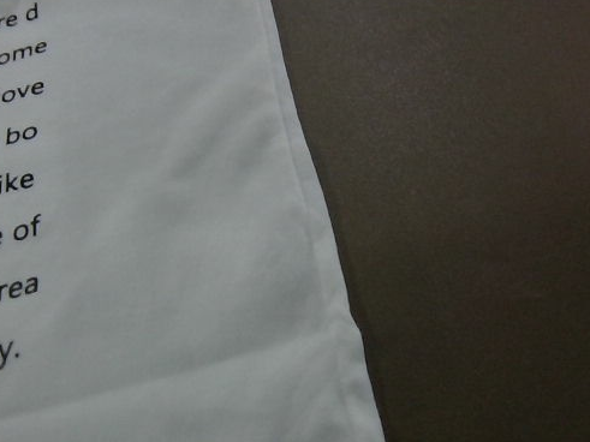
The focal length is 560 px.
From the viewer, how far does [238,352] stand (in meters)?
0.175

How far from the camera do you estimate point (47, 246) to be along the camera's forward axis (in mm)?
201

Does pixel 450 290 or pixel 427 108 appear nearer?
pixel 450 290

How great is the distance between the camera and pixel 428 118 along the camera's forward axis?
0.656 feet

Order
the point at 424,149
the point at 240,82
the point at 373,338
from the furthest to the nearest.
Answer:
1. the point at 240,82
2. the point at 424,149
3. the point at 373,338

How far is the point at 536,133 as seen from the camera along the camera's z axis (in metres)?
0.192

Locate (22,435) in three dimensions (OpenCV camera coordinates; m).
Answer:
(-0.087, 0.069, 0.175)

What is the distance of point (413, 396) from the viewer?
0.165m

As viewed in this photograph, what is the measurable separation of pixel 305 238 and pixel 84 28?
0.474 feet

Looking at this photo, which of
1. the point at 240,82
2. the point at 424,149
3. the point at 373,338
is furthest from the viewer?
the point at 240,82

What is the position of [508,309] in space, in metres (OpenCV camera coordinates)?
(0.064, 0.027, 0.171)

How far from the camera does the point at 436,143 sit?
0.196 metres

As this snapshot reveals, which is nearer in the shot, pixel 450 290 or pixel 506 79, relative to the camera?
pixel 450 290

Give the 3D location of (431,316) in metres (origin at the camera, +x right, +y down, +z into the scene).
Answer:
(0.042, 0.029, 0.173)

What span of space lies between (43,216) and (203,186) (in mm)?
63

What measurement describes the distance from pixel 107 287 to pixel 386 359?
0.097m

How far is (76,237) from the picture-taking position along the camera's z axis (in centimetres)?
20.1

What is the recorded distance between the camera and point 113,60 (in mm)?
232

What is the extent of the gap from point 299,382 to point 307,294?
0.027 m

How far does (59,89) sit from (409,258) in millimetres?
160

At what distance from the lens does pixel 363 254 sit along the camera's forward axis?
0.184m

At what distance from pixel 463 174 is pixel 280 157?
0.063 m

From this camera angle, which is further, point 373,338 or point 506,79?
point 506,79
